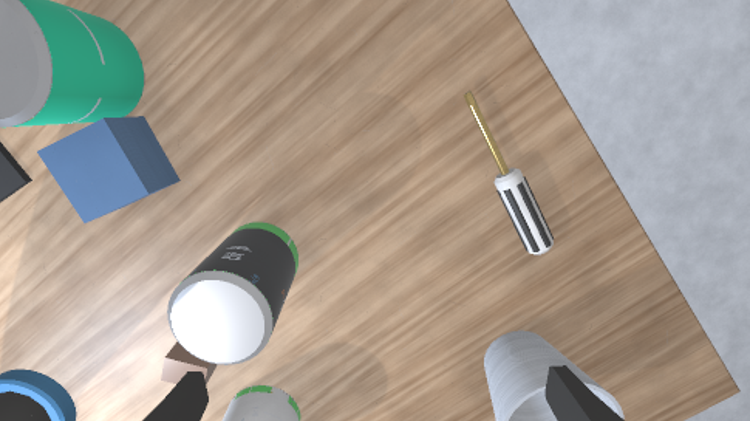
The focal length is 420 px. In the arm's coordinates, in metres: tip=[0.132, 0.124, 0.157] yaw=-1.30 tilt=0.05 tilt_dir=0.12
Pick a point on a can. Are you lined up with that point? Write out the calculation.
Can: at (235, 294)
Where the gripper would land: (367, 210)
Error right in the image ≈ -0.080 m
Error up in the image ≈ -0.020 m
Image right, in the arm's axes = (cos(yaw), sin(yaw)) = (cos(-1.30), sin(-1.30)) = (0.267, -0.964)
Image up, in the arm's axes = (-sin(yaw), cos(yaw)) = (0.964, 0.267)
Move = error right * image right + error up * image up = -0.080 * (0.267, -0.964) + (-0.020) * (0.964, 0.267) = (-0.041, 0.072) m
Target = tip + move = (0.132, 0.124) + (-0.041, 0.072) = (0.091, 0.196) m
Distance to move = sqrt((-0.041)^2 + 0.072^2) = 0.083 m
Lined up (within 0.02 m)? 0.083 >= 0.02, so no
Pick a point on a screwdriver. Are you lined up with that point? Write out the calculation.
Screwdriver: at (515, 192)
Where the gripper would land: (367, 210)
Error right in the image ≈ 0.116 m
Error up in the image ≈ 0.015 m
Image right, in the arm's axes = (cos(yaw), sin(yaw)) = (cos(-1.30), sin(-1.30)) = (0.267, -0.964)
Image up, in the arm's axes = (-sin(yaw), cos(yaw)) = (0.964, 0.267)
Move = error right * image right + error up * image up = 0.116 * (0.267, -0.964) + 0.015 * (0.964, 0.267) = (0.045, -0.108) m
Target = tip + move = (0.132, 0.124) + (0.045, -0.108) = (0.177, 0.016) m
Distance to move = sqrt(0.045^2 + (-0.108)^2) = 0.117 m
Lined up (within 0.02 m)? 0.117 >= 0.02, so no
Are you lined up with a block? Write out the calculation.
Block: at (184, 362)
Where the gripper would land: (367, 210)
Error right in the image ≈ -0.164 m
Error up in the image ≈ -0.122 m
Image right, in the arm's axes = (cos(yaw), sin(yaw)) = (cos(-1.30), sin(-1.30)) = (0.267, -0.964)
Image up, in the arm's axes = (-sin(yaw), cos(yaw)) = (0.964, 0.267)
Move = error right * image right + error up * image up = -0.164 * (0.267, -0.964) + (-0.122) * (0.964, 0.267) = (-0.161, 0.126) m
Target = tip + move = (0.132, 0.124) + (-0.161, 0.126) = (-0.029, 0.250) m
Distance to move = sqrt((-0.161)^2 + 0.126^2) = 0.204 m
Lined up (within 0.02 m)? 0.204 >= 0.02, so no
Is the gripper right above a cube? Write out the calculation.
Cube: at (109, 166)
Where the gripper would land: (367, 210)
Error right in the image ≈ -0.179 m
Error up in the image ≈ 0.050 m
Image right, in the arm's axes = (cos(yaw), sin(yaw)) = (cos(-1.30), sin(-1.30)) = (0.267, -0.964)
Image up, in the arm's axes = (-sin(yaw), cos(yaw)) = (0.964, 0.267)
Move = error right * image right + error up * image up = -0.179 * (0.267, -0.964) + 0.050 * (0.964, 0.267) = (0.000, 0.186) m
Target = tip + move = (0.132, 0.124) + (0.000, 0.186) = (0.132, 0.310) m
Distance to move = sqrt(0.000^2 + 0.186^2) = 0.186 m
Lined up (within 0.02 m)? 0.186 >= 0.02, so no
